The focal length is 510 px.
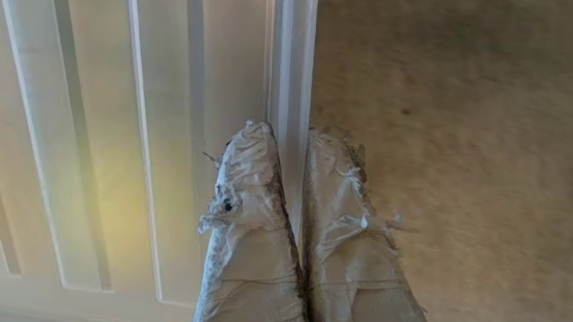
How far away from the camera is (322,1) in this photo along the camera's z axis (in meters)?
0.20

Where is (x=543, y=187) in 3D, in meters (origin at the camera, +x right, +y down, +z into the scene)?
(0.106, 0.011, 0.218)

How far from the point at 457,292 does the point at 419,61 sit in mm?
113

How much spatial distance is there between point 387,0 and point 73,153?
0.460 feet

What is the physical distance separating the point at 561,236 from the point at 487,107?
0.220ft

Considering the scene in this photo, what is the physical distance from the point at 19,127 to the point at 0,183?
0.099ft

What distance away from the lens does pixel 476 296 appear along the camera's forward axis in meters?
0.24

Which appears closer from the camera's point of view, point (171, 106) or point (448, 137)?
point (171, 106)

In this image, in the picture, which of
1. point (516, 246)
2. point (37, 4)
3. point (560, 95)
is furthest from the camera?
point (516, 246)

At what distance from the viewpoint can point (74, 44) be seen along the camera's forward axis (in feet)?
0.61

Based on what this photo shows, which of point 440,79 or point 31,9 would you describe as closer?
point 31,9

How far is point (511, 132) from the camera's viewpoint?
0.21 m

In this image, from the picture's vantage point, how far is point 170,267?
214 millimetres

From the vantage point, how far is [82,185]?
8.19 inches

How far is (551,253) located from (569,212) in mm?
21

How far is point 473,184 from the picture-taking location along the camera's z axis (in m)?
0.22

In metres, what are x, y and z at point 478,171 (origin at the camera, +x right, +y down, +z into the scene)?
(0.081, 0.005, 0.221)

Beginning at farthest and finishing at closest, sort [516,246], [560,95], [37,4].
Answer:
[516,246], [560,95], [37,4]

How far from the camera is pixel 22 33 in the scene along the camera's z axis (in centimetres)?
18.5

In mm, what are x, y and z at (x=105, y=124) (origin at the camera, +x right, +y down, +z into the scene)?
(-73, -14, 197)

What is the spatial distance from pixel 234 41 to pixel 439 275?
148 millimetres

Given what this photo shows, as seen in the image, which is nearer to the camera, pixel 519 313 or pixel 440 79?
pixel 440 79

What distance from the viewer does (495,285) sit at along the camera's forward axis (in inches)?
9.45
